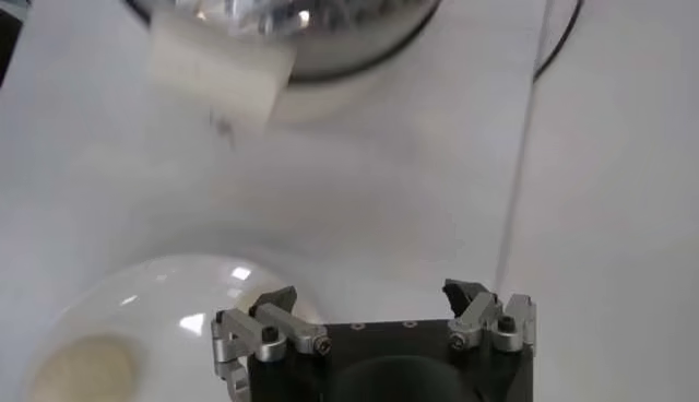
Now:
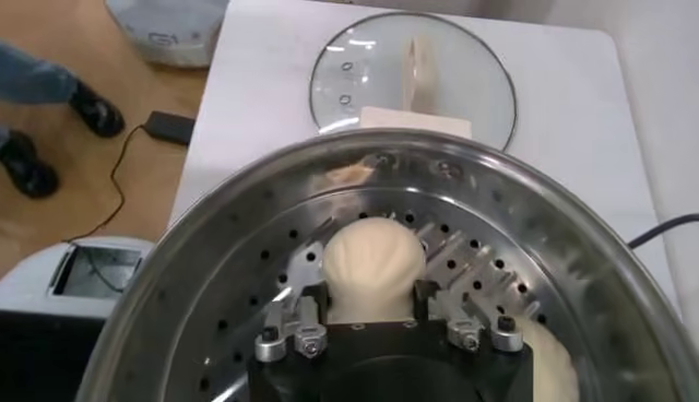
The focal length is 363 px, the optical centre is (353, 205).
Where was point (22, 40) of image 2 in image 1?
out of view
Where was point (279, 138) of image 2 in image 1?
out of view
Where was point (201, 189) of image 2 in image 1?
out of view
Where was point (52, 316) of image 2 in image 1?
out of view
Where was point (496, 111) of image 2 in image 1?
out of view
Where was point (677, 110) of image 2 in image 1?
out of view
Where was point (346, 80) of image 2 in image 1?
out of view
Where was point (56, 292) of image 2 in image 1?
out of view
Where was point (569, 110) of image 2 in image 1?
out of view
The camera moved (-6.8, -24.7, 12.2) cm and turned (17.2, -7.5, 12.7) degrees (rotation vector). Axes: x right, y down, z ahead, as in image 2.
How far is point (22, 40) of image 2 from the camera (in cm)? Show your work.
Same point in image 1: out of view, so can't triangulate
Depth by eye ≈ 157.5 cm
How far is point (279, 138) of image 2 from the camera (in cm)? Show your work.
Same point in image 1: out of view, so can't triangulate
Depth by eye ≈ 47.7 cm
